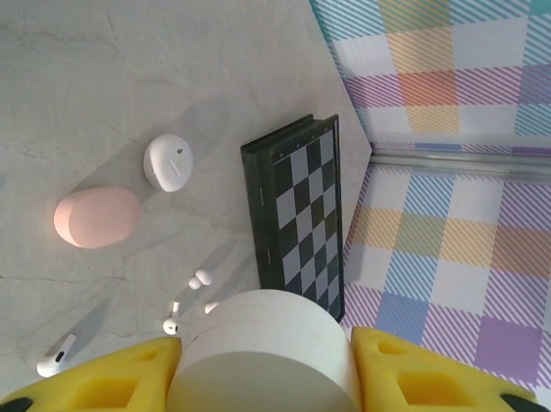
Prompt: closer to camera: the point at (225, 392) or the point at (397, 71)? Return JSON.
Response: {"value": "point at (225, 392)"}

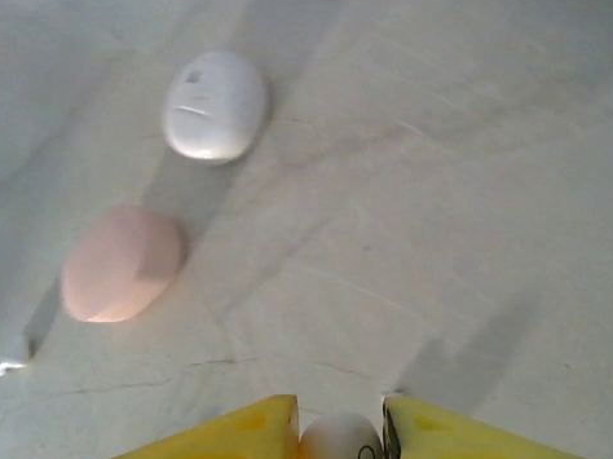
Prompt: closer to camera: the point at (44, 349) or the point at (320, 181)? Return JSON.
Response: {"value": "point at (320, 181)"}

